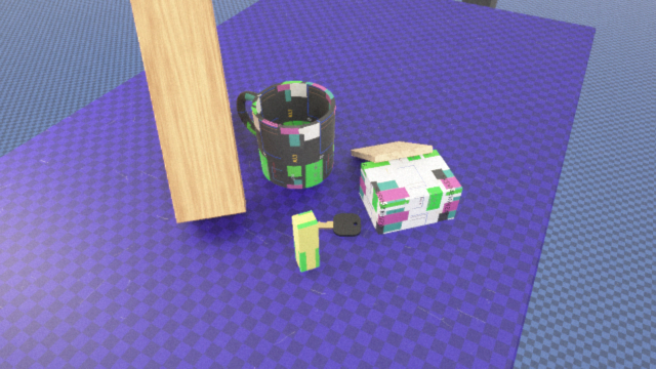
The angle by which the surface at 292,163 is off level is 88°.
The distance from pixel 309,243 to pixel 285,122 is 17 centimeters.
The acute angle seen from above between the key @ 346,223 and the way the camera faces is 90°.
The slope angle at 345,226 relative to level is 0°.
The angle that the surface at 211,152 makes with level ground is 59°.
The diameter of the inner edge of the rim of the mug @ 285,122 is 7 centimeters.
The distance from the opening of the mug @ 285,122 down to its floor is 7 centimeters.
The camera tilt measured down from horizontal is 44°.
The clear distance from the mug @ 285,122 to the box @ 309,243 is 8 centimeters.
